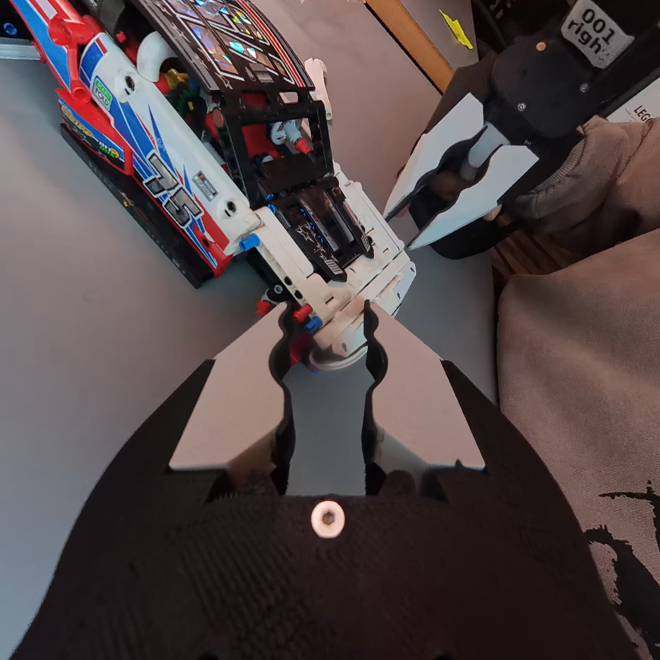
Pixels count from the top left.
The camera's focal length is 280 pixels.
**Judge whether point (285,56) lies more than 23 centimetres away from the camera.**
no

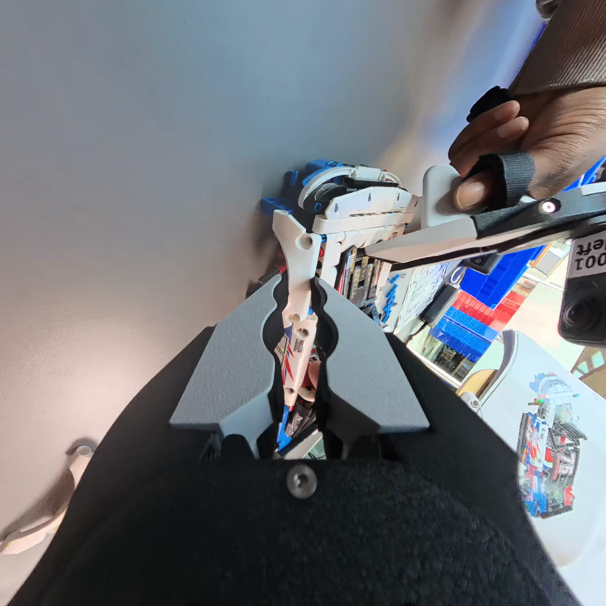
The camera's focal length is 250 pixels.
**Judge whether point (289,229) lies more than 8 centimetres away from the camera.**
yes

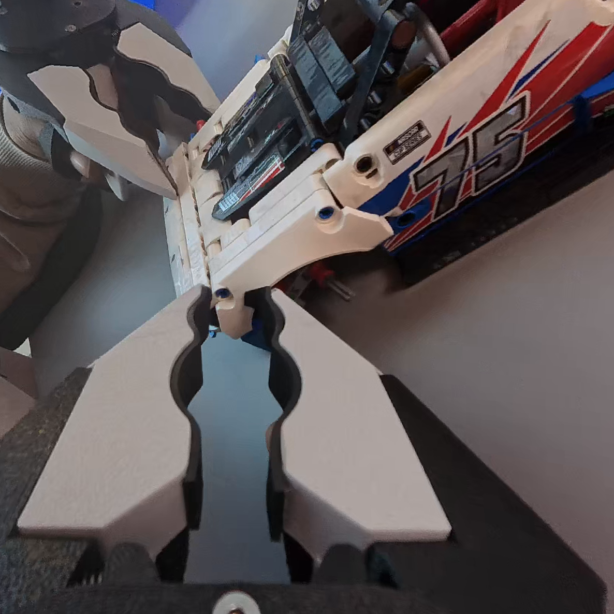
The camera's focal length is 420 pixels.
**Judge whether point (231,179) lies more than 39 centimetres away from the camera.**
no

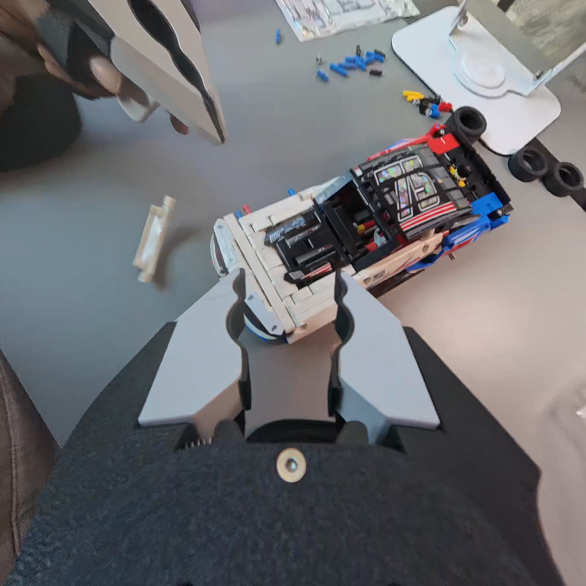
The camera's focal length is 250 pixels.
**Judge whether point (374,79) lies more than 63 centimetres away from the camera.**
no

